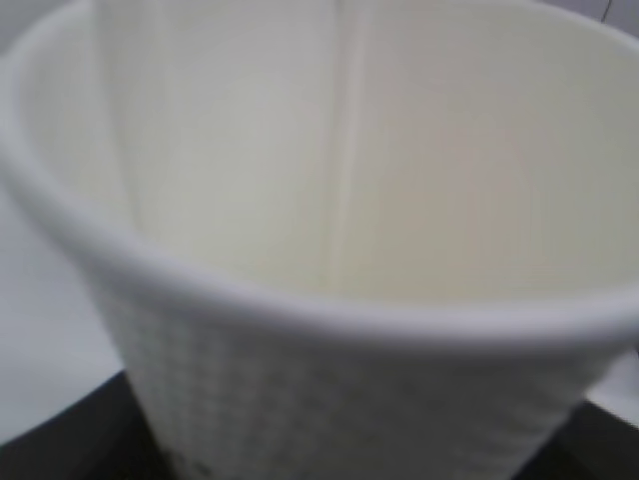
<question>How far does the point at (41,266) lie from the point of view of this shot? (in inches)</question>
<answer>10.4 in from the camera.</answer>
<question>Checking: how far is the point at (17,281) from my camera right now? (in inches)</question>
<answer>Somewhere near 9.9 in.</answer>
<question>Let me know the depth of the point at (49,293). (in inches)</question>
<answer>Close to 9.9 in.</answer>
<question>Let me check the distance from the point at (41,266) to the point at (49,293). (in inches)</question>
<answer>About 0.9 in, straight-line.</answer>
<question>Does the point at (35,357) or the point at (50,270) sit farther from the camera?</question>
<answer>The point at (50,270) is further.</answer>
